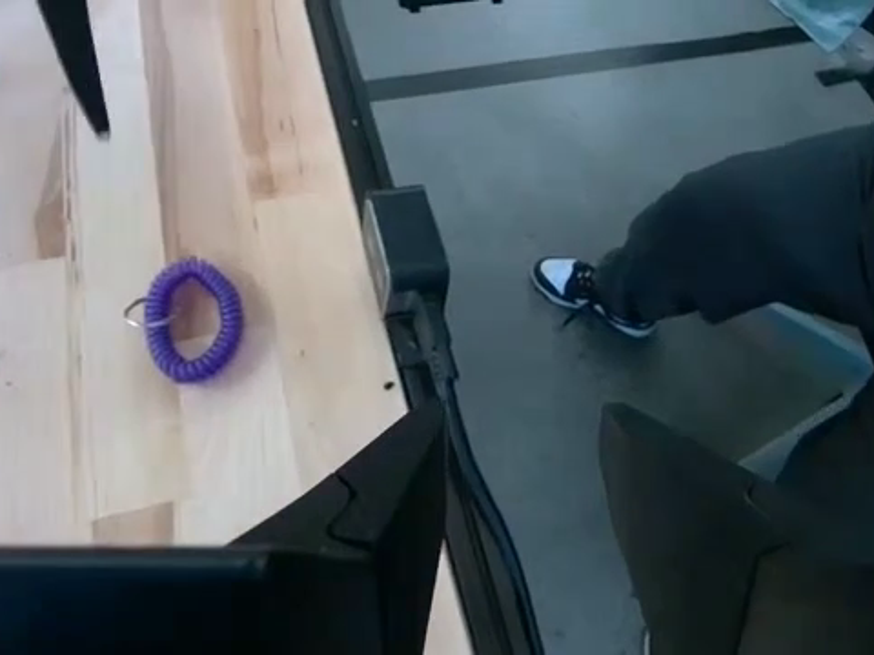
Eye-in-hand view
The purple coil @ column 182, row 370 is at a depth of 25.3 cm.
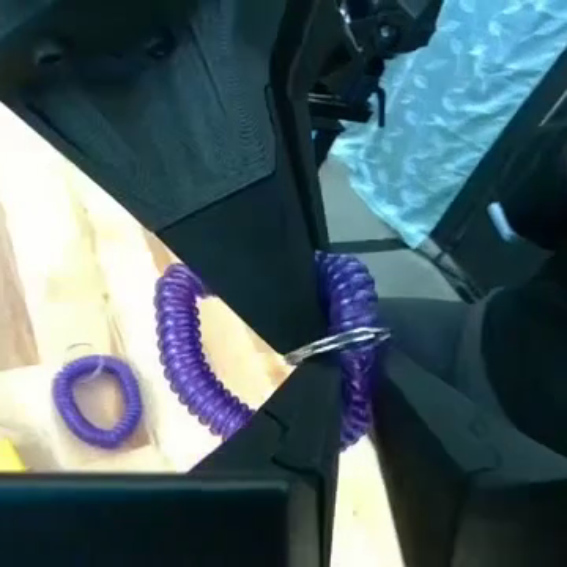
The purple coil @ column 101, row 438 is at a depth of 26.7 cm.
